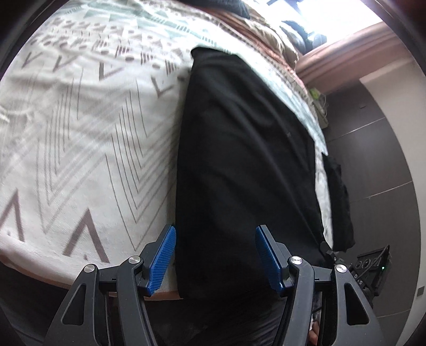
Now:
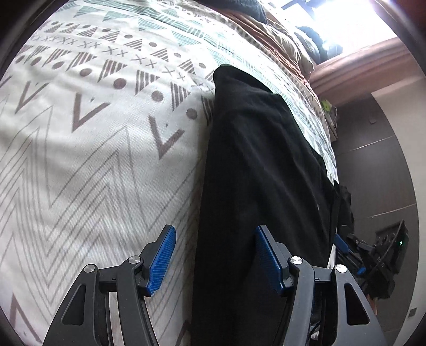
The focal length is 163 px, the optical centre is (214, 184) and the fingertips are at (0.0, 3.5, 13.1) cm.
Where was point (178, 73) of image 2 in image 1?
[170, 55]
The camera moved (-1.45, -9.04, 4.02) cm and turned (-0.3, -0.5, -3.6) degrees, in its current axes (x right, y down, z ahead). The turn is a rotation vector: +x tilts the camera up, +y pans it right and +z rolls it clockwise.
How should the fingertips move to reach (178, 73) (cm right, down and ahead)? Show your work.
Match in image 1: (170, 55)
Lens distortion: too large to triangulate
Depth ≈ 18.0 cm
Right of the camera ≈ -4.8 cm
Down from the camera ≈ -15.2 cm
Offset = (right, down, depth) − fingertips = (-4.8, -15.2, 18.0) − (0.0, 3.5, 13.1) = (-4.8, -18.7, 4.9) cm
If I closed now, would that point be between the fingertips? no
